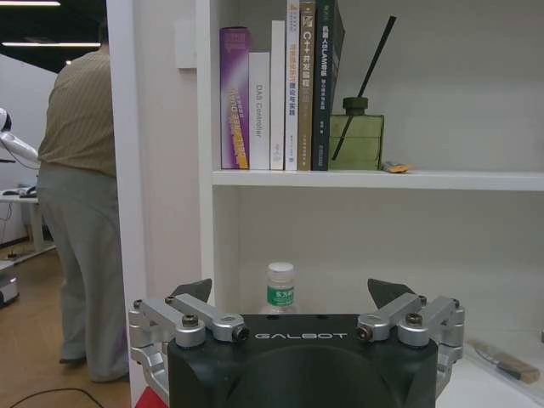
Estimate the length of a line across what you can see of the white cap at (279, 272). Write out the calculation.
Real size ≈ 3.9 cm
Edges: (268, 272), (294, 272)
Size in the image = 294 − 268 = 26 px
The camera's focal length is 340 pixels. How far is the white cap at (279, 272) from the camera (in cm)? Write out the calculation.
Depth = focal length × real size / size in the image = 340 × 3.9 / 26 = 51.0 cm
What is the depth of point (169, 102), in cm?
67.7
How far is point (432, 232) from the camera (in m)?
0.689
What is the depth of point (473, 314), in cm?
71.4
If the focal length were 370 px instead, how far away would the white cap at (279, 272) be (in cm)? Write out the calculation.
Depth = focal length × real size / size in the image = 370 × 3.9 / 26 = 55.5 cm
